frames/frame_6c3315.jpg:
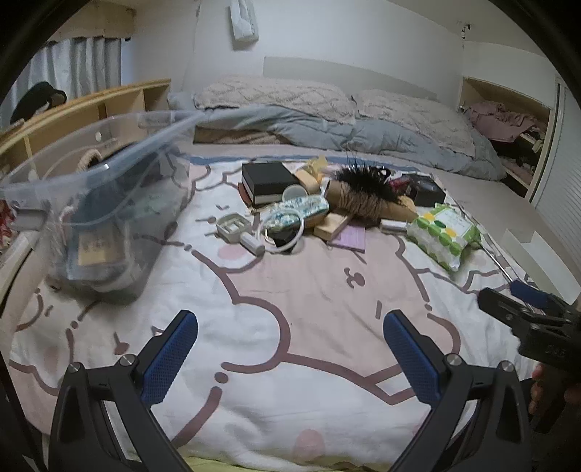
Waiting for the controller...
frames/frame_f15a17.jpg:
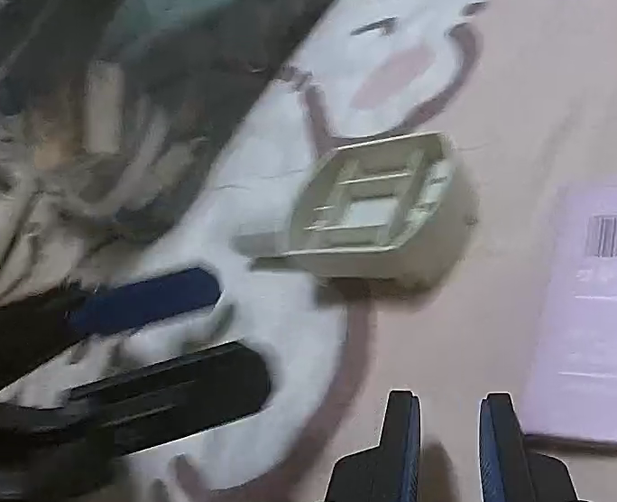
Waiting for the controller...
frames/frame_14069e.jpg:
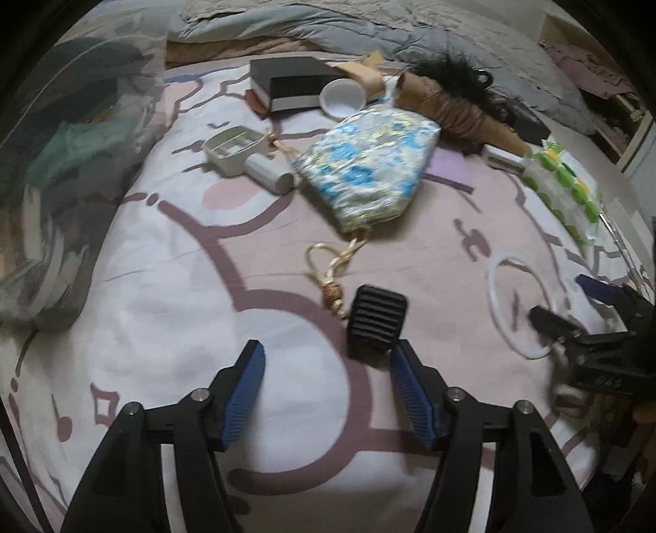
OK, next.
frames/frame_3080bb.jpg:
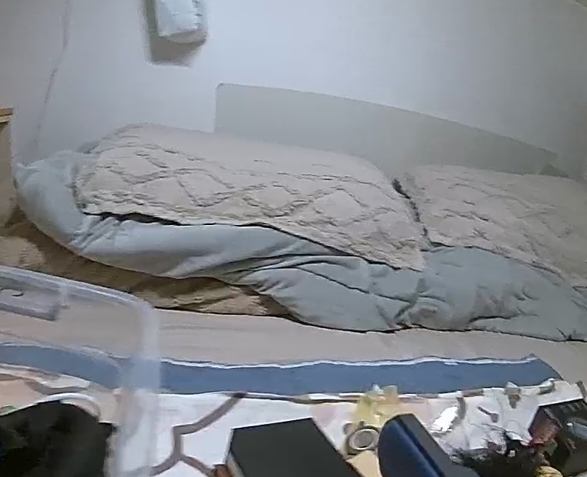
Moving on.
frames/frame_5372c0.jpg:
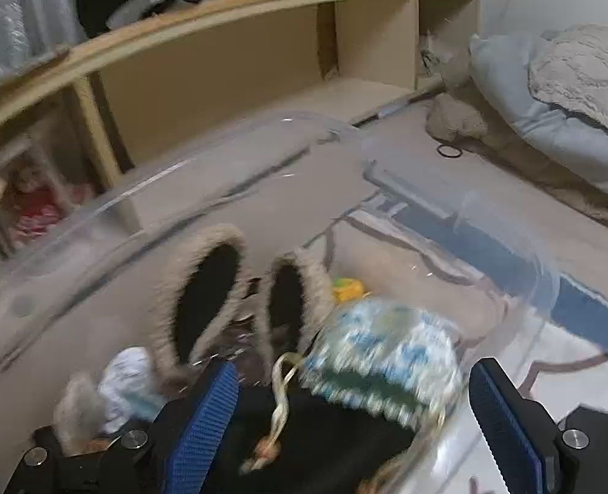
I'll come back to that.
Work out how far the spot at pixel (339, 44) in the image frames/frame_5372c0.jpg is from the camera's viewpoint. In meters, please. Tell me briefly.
0.898 m or so.
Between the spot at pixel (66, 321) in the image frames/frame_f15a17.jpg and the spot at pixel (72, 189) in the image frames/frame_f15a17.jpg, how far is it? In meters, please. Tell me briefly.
Roughly 0.155 m in a straight line.
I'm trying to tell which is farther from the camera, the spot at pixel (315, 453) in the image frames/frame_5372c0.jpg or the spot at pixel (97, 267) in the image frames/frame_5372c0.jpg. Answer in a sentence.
That's the spot at pixel (97, 267) in the image frames/frame_5372c0.jpg.
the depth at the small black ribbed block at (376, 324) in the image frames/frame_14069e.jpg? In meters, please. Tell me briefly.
0.110 m or so.
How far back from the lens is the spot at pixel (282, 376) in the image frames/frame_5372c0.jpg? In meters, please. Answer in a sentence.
It's 0.194 m away.
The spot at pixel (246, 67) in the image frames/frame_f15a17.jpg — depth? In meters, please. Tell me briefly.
Roughly 0.353 m.
